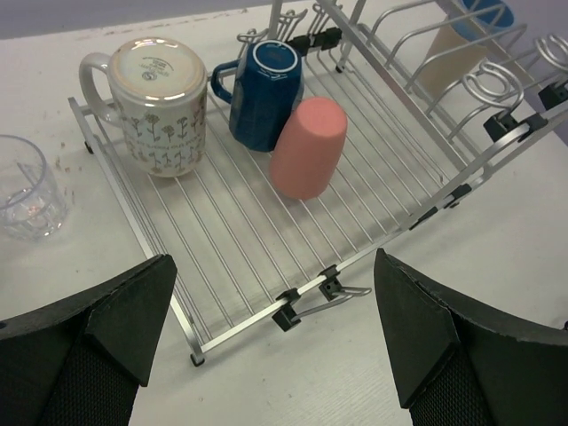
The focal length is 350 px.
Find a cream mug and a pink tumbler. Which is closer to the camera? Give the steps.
Cream mug: pixel (156, 75), depth ≈ 30.4 cm
Pink tumbler: pixel (311, 142), depth ≈ 33.8 cm
Compare the depths: 30.4 < 33.8
Closer to the camera: cream mug
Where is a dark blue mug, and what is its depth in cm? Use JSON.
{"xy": [267, 93], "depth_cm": 35.7}
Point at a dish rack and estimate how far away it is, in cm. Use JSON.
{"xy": [251, 248], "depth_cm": 42.3}
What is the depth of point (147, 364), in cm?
12.0
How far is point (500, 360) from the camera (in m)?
0.065
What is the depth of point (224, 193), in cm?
44.9
